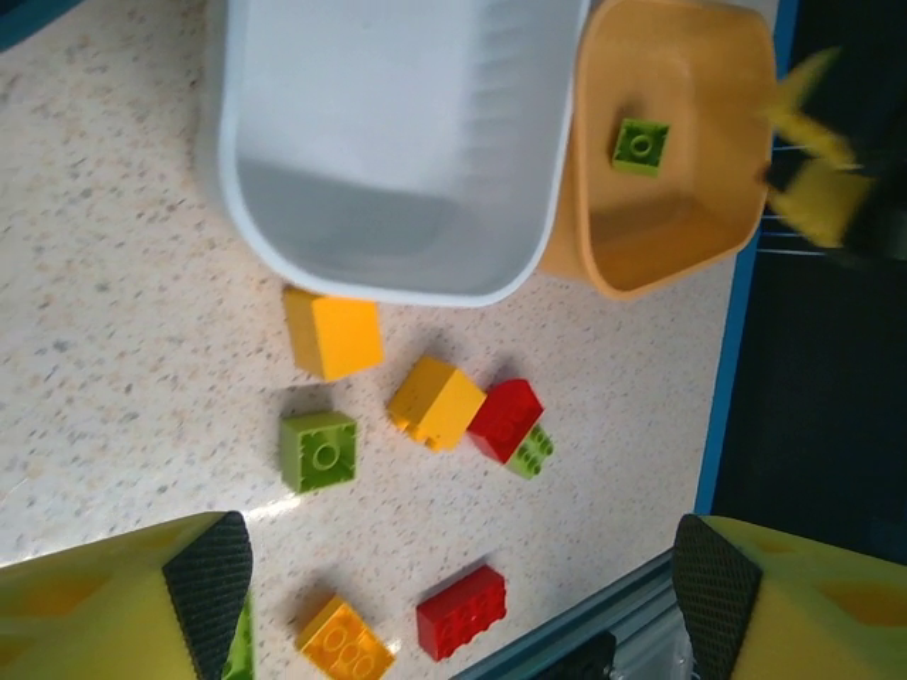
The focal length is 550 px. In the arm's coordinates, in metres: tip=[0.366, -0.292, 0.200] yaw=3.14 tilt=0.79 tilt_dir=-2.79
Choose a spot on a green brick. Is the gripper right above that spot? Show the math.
Green brick: at (316, 439)
Where the gripper would land: (156, 351)
Error right in the image ≈ 0.059 m
Error up in the image ≈ -0.050 m
Image right, in the arm's axes = (cos(yaw), sin(yaw)) = (cos(3.14), sin(3.14)) = (-1.000, 0.002)
Image up, in the arm's axes = (-sin(yaw), cos(yaw)) = (-0.002, -1.000)
Move = error right × image right + error up × image up = 0.059 × (-1.000, 0.002) + (-0.050) × (-0.002, -1.000) = (-0.059, 0.050) m
New position = tip + move = (0.366, -0.292) + (-0.059, 0.050) = (0.307, -0.242) m
Length of the move = √((-0.059)² + 0.050²) = 0.077 m
Lined up (within 0.02 m)? 0.077 ≥ 0.02, so no
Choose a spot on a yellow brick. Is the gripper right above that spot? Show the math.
Yellow brick: at (335, 332)
Where the gripper would land: (156, 351)
Error right in the image ≈ 0.065 m
Error up in the image ≈ 0.004 m
Image right, in the arm's axes = (cos(yaw), sin(yaw)) = (cos(3.14), sin(3.14)) = (-1.000, 0.002)
Image up, in the arm's axes = (-sin(yaw), cos(yaw)) = (-0.002, -1.000)
Move = error right × image right + error up × image up = 0.065 × (-1.000, 0.002) + 0.004 × (-0.002, -1.000) = (-0.065, -0.004) m
New position = tip + move = (0.366, -0.292) + (-0.065, -0.004) = (0.301, -0.296) m
Length of the move = √((-0.065)² + (-0.004)²) = 0.065 m
Lined up (within 0.02 m)? 0.065 ≥ 0.02, so no
